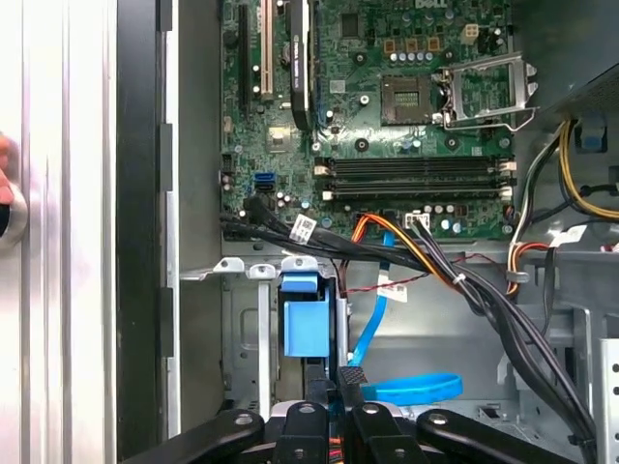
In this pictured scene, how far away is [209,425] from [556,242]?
0.810 ft

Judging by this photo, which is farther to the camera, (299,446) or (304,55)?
(304,55)

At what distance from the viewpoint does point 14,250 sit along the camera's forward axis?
0.358 metres

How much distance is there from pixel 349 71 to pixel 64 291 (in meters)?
0.327

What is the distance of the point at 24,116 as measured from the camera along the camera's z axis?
0.362 metres

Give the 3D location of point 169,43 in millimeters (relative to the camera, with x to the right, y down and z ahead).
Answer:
(-65, -91, 179)

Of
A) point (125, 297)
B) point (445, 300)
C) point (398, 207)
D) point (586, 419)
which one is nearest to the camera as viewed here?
point (125, 297)

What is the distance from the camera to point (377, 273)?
0.930 ft

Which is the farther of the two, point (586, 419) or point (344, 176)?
point (344, 176)

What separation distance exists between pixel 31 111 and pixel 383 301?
1.210 ft

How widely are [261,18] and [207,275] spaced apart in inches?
9.54

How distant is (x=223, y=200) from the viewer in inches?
12.79

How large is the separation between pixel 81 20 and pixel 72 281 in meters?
0.249

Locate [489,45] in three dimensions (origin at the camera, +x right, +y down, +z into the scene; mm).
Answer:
(152, -159, 316)

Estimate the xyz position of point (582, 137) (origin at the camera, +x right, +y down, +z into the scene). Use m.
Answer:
(0.234, -0.084, 0.322)

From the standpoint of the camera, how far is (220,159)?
12.56 inches

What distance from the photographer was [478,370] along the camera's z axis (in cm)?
32.9

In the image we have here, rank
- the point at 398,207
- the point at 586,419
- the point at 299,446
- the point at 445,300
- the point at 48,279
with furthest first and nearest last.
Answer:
the point at 48,279, the point at 445,300, the point at 398,207, the point at 586,419, the point at 299,446

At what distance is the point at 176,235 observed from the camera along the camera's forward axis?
0.177 meters

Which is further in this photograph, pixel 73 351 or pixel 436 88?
pixel 73 351

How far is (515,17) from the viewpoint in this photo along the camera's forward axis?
318mm

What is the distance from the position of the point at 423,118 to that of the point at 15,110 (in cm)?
37.9

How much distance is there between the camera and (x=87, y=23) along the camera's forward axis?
1.188 ft
